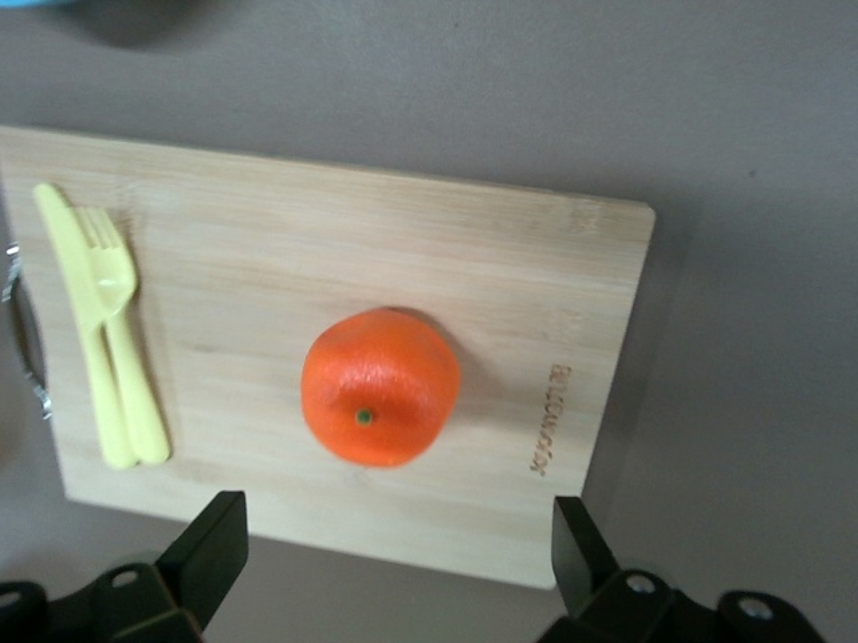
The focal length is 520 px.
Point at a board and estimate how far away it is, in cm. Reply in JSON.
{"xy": [335, 229], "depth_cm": 25.7}
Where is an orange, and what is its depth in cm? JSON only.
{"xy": [381, 389], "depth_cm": 22.7}
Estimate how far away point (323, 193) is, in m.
0.25
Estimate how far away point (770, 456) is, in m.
0.29
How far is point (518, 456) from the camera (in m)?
0.29
